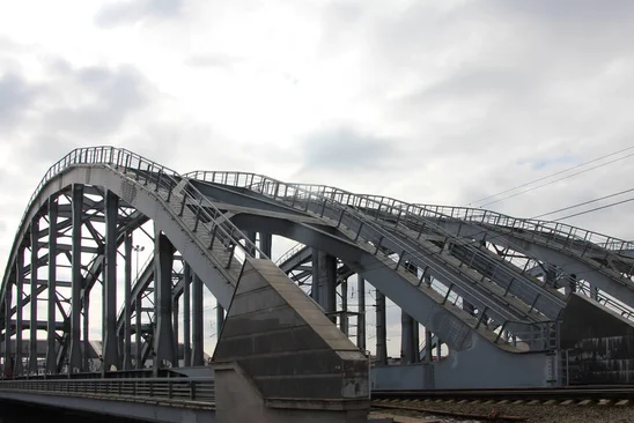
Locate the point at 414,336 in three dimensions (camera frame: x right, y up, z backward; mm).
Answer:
(5622, -7218, -41387)

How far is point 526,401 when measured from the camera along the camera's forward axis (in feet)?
51.3

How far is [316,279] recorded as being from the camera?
39.4m

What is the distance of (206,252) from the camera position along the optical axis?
22.0 m

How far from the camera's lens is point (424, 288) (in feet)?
90.5

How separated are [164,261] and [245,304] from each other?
1457 cm

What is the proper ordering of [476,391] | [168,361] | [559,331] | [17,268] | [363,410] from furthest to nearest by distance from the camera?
1. [17,268]
2. [168,361]
3. [559,331]
4. [476,391]
5. [363,410]

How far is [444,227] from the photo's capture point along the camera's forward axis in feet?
151

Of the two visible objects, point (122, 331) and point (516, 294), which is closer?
point (516, 294)

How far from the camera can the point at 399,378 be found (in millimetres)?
26984

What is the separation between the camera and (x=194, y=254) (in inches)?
900

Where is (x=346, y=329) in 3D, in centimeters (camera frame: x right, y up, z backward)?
(60, -240, -1458)

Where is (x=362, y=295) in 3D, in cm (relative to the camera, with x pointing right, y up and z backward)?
(264, -485, -4167)

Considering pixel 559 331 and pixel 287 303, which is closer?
pixel 287 303

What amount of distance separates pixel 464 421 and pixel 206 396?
249 inches

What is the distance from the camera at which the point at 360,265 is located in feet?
102

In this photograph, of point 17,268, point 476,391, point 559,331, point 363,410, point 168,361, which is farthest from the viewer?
point 17,268

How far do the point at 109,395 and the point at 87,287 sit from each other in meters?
36.0

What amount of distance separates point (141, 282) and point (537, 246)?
101 feet

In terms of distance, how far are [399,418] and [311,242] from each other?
64.4 feet

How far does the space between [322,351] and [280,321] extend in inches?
56.4

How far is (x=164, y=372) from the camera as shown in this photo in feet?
79.7
